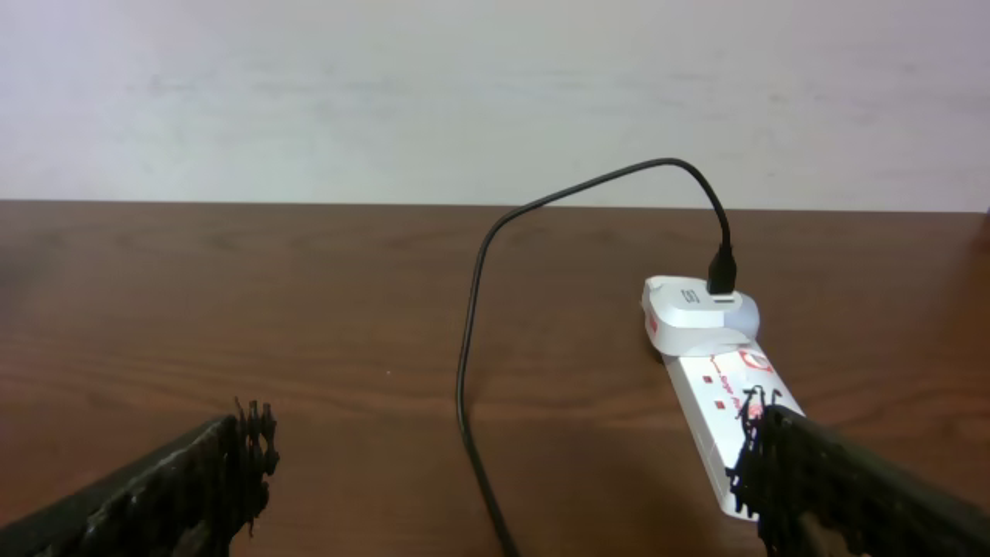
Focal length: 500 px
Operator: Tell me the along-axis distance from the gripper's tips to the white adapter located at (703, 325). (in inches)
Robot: I'd say 8.3 in.
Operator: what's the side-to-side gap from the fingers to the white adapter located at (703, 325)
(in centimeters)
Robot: Looks like 13.7 cm to the right.
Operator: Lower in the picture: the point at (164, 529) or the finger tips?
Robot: In the picture, the point at (164, 529) appears lower than the finger tips.
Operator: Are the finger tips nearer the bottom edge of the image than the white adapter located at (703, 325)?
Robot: Yes.
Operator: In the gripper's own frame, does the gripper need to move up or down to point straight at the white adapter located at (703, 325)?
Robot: The gripper should go down.
